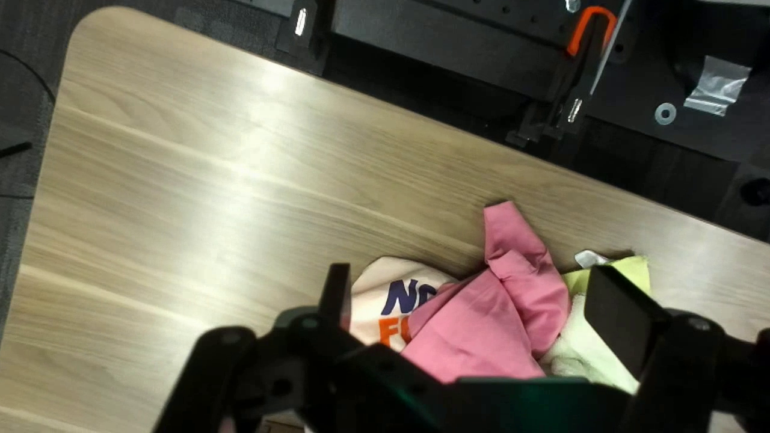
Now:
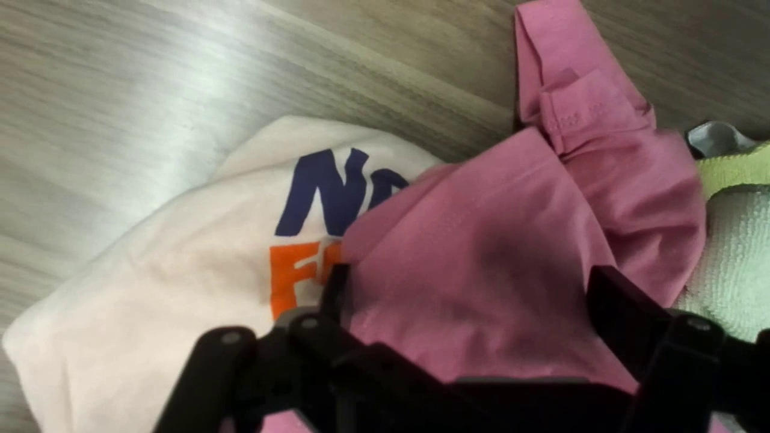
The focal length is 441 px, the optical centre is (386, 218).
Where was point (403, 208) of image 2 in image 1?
[433, 308]
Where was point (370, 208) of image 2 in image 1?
[419, 305]
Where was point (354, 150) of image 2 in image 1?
[412, 280]
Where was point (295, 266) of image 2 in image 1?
[389, 327]
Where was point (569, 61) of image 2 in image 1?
[506, 234]
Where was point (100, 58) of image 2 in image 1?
[307, 237]
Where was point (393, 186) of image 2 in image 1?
[428, 293]
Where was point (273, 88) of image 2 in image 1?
[376, 244]
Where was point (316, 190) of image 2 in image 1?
[397, 298]
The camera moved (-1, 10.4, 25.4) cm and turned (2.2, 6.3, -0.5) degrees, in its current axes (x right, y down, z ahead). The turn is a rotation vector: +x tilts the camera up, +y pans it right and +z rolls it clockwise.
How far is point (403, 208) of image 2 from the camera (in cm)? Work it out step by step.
Same point in image 1: (433, 308)
Lens distortion: small
Corrected for the turn = (433, 308) rotated by (-2.2, -6.3, 0.5) degrees = (384, 325)
Shift in y = 325 - 208 = 117 px
Pixels from centre = 325 - 218 = 107 px
Depth = (focal length × move down - pixels from centre × move ahead) / shift = (441 × 10.4 - 107 × 25.4) / 117 = (4586.4 - 2717.8) / 117 = 1868.6 / 117 = 16.0 cm
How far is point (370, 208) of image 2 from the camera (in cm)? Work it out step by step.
Same point in image 1: (419, 305)
Lens distortion: small
Corrected for the turn = (419, 305) rotated by (-2.2, -6.3, 0.5) degrees = (370, 323)
Shift in y = 323 - 208 = 115 px
Pixels from centre = 323 - 218 = 105 px
Depth = (focal length × move down - pixels from centre × move ahead) / shift = (441 × 10.4 - 105 × 25.4) / 115 = (4586.4 - 2667) / 115 = 1919.4 / 115 = 16.7 cm
